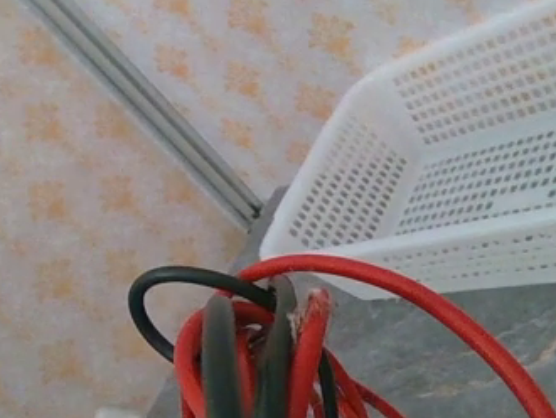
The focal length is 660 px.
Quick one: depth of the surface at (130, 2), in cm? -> 77.8 cm.
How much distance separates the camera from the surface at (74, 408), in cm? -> 74.9 cm.
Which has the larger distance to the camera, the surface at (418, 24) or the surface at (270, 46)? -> The surface at (270, 46).
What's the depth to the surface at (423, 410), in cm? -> 47.6 cm.
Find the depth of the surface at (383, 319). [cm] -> 57.7 cm.
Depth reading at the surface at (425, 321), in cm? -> 54.2 cm.
